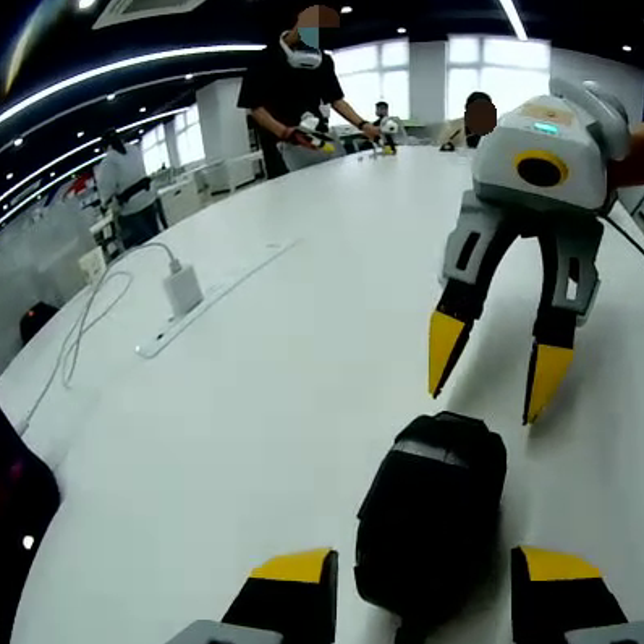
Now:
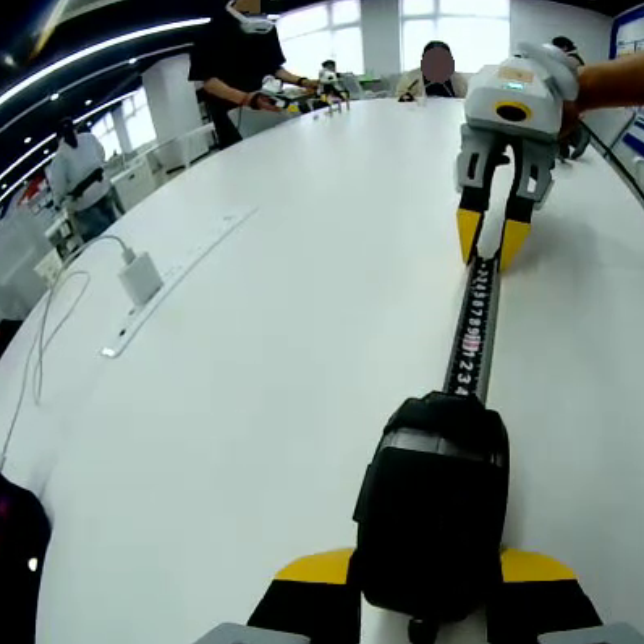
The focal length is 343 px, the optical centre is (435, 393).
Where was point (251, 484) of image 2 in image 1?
[268, 486]
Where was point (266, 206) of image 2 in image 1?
[308, 239]
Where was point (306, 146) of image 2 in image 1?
[349, 186]
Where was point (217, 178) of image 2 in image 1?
[262, 206]
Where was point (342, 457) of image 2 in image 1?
[356, 471]
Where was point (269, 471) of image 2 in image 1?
[287, 477]
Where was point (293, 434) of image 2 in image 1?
[314, 446]
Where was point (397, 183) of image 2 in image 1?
[432, 231]
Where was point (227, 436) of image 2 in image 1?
[251, 441]
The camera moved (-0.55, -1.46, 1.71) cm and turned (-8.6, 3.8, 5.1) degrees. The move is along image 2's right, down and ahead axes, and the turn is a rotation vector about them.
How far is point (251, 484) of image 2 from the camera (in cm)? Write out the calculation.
Same point in image 1: (268, 486)
Lens distortion: too large to triangulate
Estimated depth ~ 18.1 cm
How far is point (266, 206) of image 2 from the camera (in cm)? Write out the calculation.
Same point in image 1: (308, 239)
Lens distortion: too large to triangulate
Estimated depth ~ 41.2 cm
